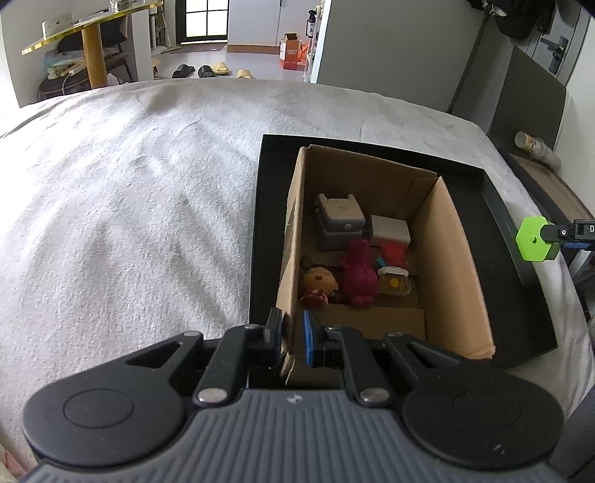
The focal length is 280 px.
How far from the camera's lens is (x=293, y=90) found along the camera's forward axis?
611 mm

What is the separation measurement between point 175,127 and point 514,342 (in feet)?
2.194

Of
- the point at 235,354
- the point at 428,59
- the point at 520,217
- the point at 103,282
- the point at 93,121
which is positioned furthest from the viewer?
the point at 428,59

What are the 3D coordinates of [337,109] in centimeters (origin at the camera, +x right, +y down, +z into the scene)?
(10.1, -31.5, 57.0)

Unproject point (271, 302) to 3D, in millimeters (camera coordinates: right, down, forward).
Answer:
(-21, 52, 259)

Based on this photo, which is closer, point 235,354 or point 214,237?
point 235,354

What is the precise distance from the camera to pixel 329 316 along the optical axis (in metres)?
0.243

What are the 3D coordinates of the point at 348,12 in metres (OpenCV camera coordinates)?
(0.302, -1.295, 1.087)

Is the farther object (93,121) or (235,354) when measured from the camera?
(93,121)

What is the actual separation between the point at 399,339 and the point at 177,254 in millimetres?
261

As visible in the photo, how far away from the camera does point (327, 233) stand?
274 millimetres

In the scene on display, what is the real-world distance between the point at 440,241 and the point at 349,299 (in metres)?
0.110

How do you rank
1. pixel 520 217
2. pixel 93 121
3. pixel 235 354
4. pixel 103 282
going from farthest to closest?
pixel 93 121 > pixel 520 217 > pixel 103 282 > pixel 235 354

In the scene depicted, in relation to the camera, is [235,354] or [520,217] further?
[520,217]

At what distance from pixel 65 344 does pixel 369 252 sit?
347mm

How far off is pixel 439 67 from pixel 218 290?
1.849 metres

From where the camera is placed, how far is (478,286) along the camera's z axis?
0.185 metres

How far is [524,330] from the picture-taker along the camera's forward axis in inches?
10.76

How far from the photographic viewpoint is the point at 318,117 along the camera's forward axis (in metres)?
0.536

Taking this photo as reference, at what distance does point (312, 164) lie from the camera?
273mm

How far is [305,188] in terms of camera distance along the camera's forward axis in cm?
29.5

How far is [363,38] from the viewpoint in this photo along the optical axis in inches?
47.70

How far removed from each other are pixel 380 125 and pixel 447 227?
1.324 feet
